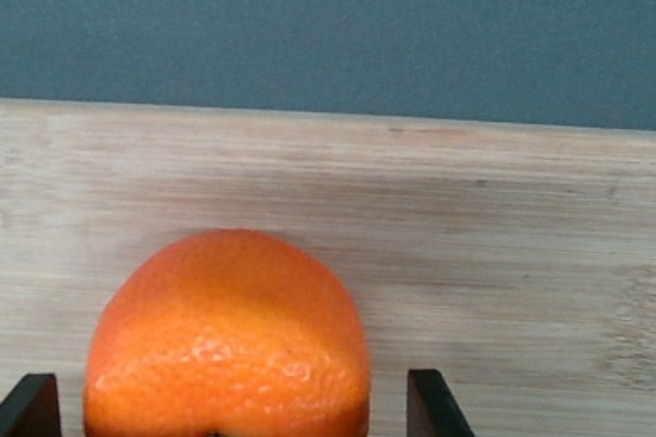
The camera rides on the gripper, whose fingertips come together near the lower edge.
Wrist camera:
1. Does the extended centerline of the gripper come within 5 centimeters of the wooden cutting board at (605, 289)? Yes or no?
no
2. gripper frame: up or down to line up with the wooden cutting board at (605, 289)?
The gripper should go up.
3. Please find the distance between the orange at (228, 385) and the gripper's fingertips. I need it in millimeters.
Approximately 39 millimeters.
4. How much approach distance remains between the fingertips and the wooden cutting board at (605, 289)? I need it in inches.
That'd be 0.8 inches.
